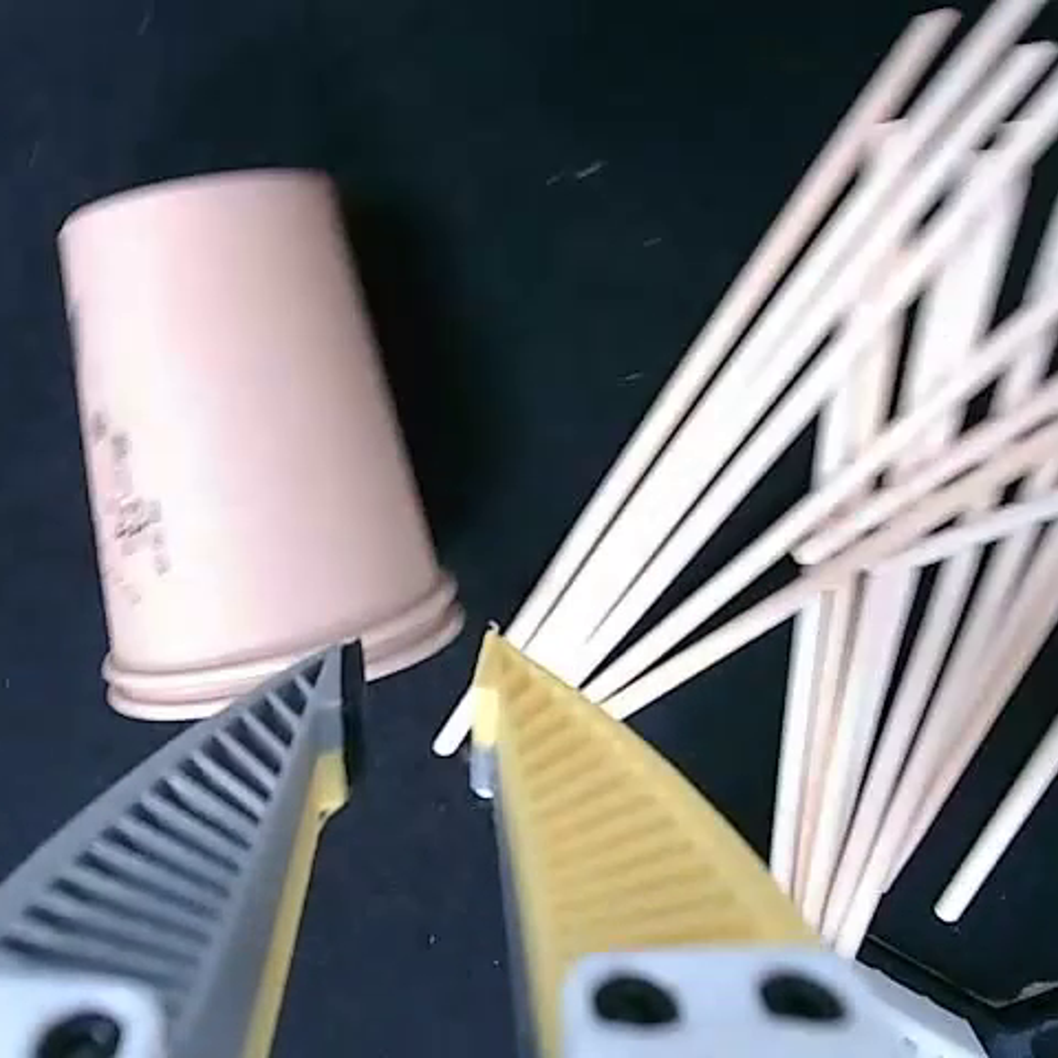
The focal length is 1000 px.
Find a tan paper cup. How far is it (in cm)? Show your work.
Position in the image: (258, 512)
Opposite edges: (90, 471), (388, 401)
Apparent span = √((388 - 90)² + (471 - 401)²) = 306 px
Physical span ≈ 5.9 cm
Depth = focal length · physical span / apparent span = 1000 · 5.9 / 306 = 19.3 cm
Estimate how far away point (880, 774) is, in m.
0.250
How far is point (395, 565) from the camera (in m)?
0.190
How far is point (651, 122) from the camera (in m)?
0.212
